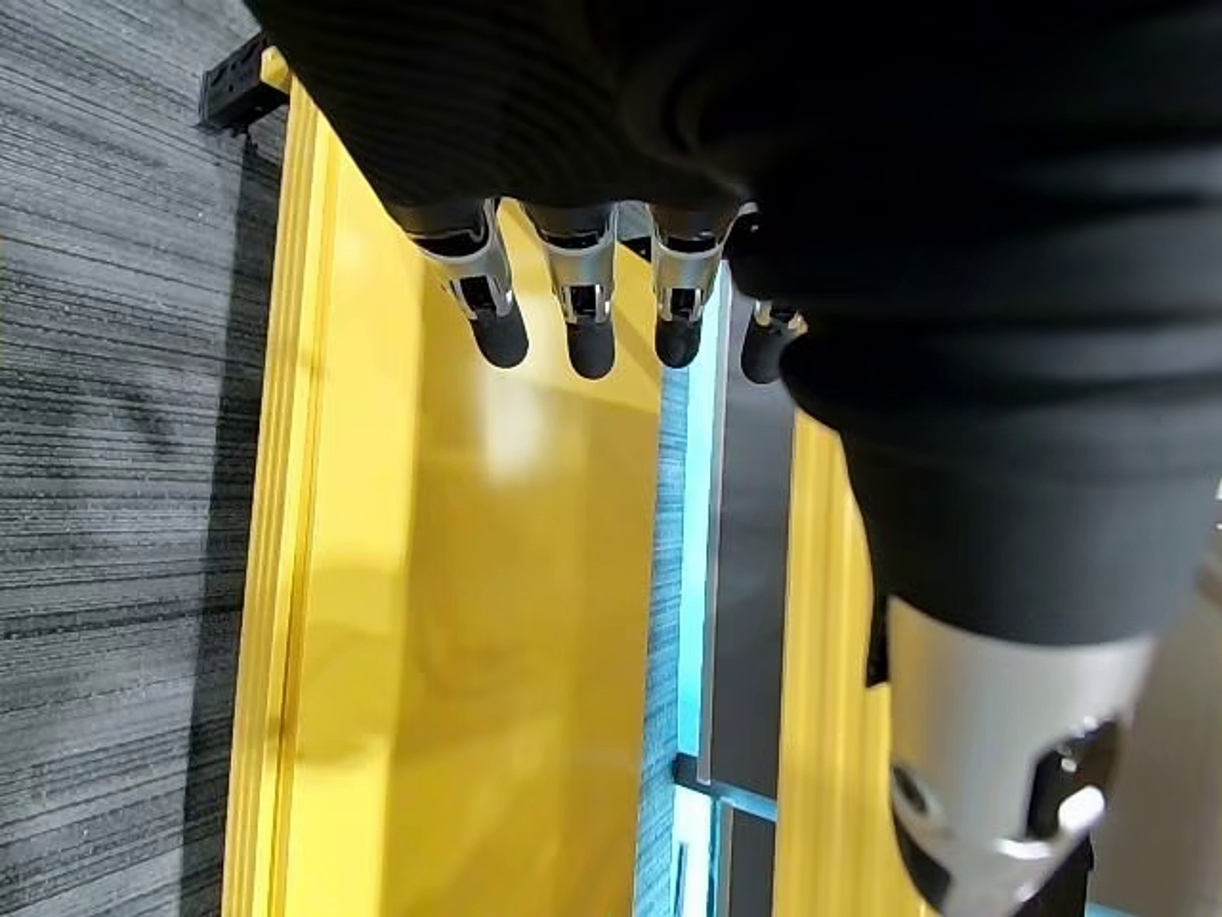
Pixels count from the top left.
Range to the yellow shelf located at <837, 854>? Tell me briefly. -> Approximately 19.0 centimetres.
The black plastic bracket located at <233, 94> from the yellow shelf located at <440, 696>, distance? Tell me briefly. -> 45.5 centimetres or so.
